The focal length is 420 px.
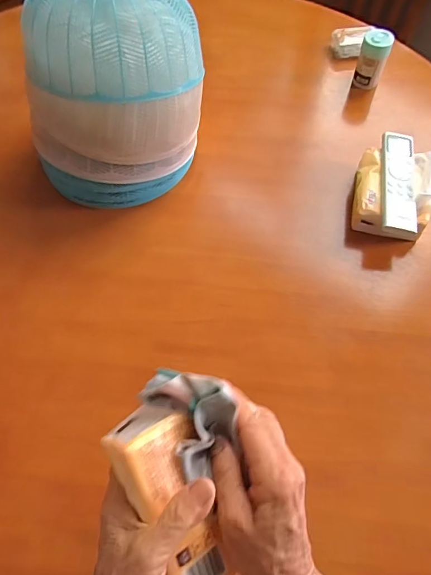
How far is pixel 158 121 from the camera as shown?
1.791ft

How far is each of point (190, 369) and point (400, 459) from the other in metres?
0.262

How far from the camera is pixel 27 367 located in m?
0.526

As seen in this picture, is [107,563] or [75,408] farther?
[75,408]

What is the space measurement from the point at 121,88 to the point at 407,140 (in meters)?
0.409

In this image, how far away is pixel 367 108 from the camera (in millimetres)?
768

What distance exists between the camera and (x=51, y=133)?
1.854ft

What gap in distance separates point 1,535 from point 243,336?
0.348 metres

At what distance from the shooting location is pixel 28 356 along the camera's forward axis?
53.3cm

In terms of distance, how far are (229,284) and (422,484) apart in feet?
1.067

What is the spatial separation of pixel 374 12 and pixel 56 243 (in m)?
1.171

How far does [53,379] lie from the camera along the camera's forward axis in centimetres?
52.2

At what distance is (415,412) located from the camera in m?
0.494

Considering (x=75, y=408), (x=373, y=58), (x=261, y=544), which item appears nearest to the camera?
(x=261, y=544)

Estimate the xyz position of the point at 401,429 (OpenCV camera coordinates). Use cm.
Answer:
(21.6, 16.4, 48.9)

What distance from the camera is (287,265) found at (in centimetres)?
59.1

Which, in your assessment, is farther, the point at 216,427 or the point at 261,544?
the point at 216,427

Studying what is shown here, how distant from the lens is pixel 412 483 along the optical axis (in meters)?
0.465

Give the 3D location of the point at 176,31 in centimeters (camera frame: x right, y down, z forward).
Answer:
(-4.8, -31.0, 51.0)

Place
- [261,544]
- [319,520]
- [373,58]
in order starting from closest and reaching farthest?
[261,544] < [319,520] < [373,58]

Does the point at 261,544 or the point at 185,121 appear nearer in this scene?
the point at 261,544

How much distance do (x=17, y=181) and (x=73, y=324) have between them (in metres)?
0.276

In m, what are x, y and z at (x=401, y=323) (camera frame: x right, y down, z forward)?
(0.240, 0.047, 0.544)
